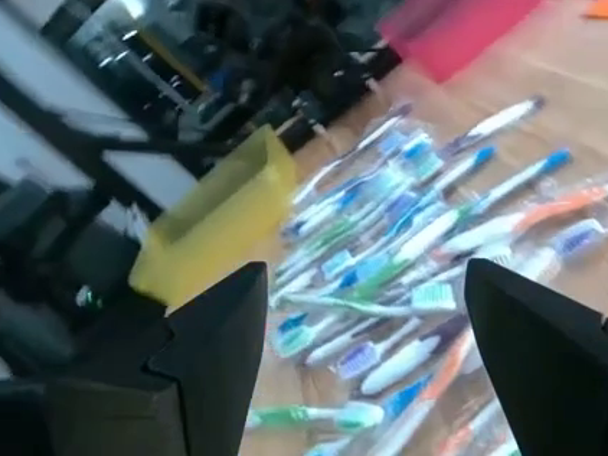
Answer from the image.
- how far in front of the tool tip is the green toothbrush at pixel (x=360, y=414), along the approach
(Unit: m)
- roughly 0.126 m
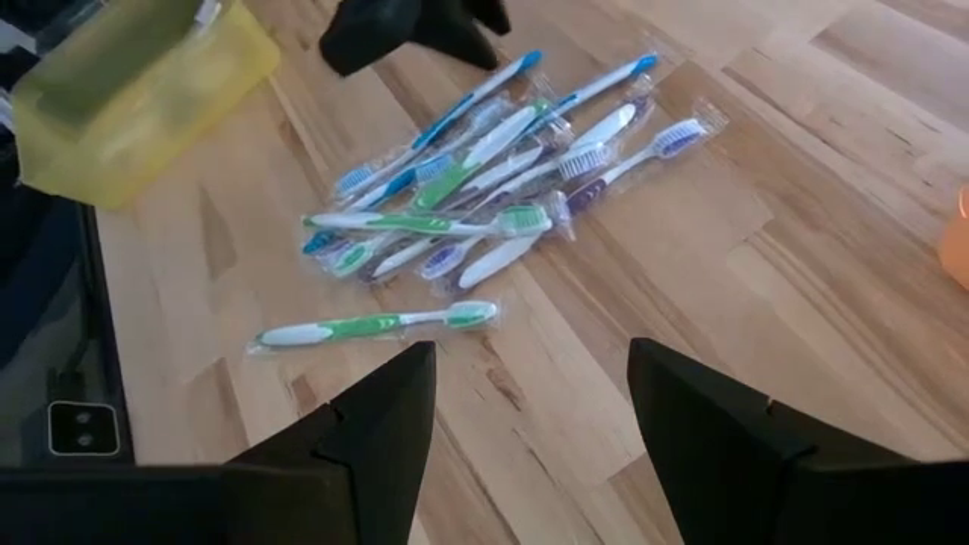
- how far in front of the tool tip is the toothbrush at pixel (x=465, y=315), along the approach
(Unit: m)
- roughly 0.175 m
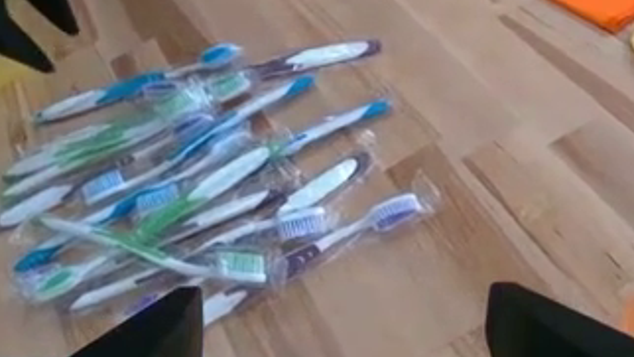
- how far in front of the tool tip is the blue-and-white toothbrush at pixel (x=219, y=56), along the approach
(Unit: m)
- roughly 0.422 m
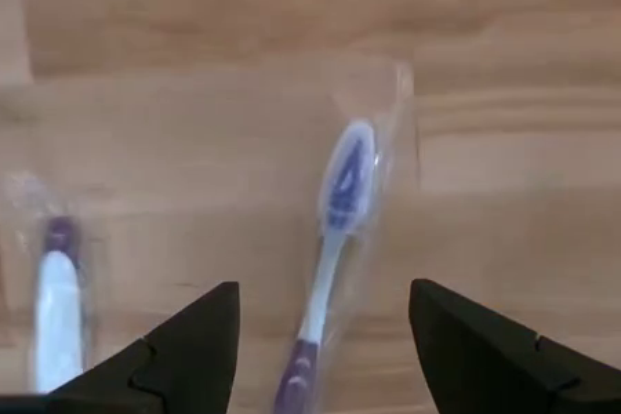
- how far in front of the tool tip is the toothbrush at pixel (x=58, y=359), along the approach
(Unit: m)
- roughly 0.025 m
